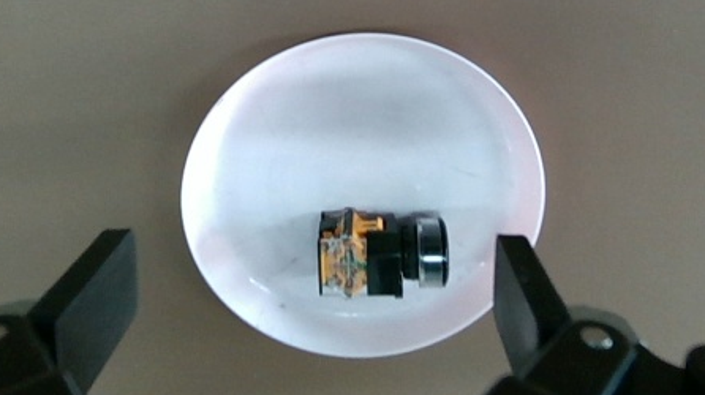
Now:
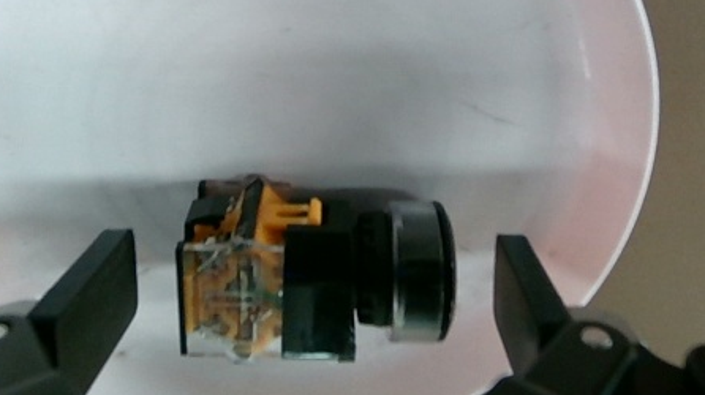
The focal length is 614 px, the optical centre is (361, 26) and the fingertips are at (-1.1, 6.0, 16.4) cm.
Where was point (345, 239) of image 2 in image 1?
[395, 236]
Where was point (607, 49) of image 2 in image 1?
[517, 139]
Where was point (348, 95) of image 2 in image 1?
[393, 166]
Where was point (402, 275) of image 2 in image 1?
[422, 254]
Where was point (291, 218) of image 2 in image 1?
[368, 227]
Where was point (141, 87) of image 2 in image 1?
[294, 167]
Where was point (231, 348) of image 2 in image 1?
[343, 291]
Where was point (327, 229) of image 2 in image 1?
[386, 232]
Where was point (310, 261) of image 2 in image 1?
[378, 247]
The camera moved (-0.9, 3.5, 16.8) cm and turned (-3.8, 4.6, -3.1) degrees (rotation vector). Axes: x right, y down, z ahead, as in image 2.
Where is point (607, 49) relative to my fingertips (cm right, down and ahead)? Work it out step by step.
In image 1: (517, 139)
Lens distortion: small
Corrected for the turn = (517, 139) rotated by (3.8, -4.6, 3.1) degrees = (459, 103)
Disparity in x = 459 - 607 = -148 px
Pixels from centre = 459 - 361 = 98 px
Depth = (focal length * move right - pixels from centre * move ahead) / disparity = (614 * (-0.9) - 98 * 16.8) / (-148) = (-552.6 - 1646.4) / (-148) = -2199 / (-148) = 14.9 cm
Right of the camera = (x - centre x) * depth / focal length = (607 - 361) * 14.9 / 614 = 6.0 cm
Down from the camera = (y - centre y) * depth / focal length = (49 - 26) * 14.9 / 614 = 0.6 cm
Offset = (right, down, depth) - fingertips = (6.0, 0.6, 14.9) - (-1.1, 6.0, 16.4) = (7.1, -5.4, -1.5) cm
Between the fingers? no
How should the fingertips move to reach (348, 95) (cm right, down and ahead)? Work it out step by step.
In image 1: (393, 166)
Lens distortion: small, but the shift is too small to rely on once the turn is undone
Depth: about 16.0 cm
Right of the camera = (x - centre x) * depth / focal length = (348 - 361) * 16.0 / 614 = -0.3 cm
Down from the camera = (y - centre y) * depth / focal length = (95 - 26) * 16.0 / 614 = 1.8 cm
Offset = (right, down, depth) - fingertips = (-0.3, 1.8, 16.0) - (-1.1, 6.0, 16.4) = (0.8, -4.2, -0.4) cm
Between the fingers? no
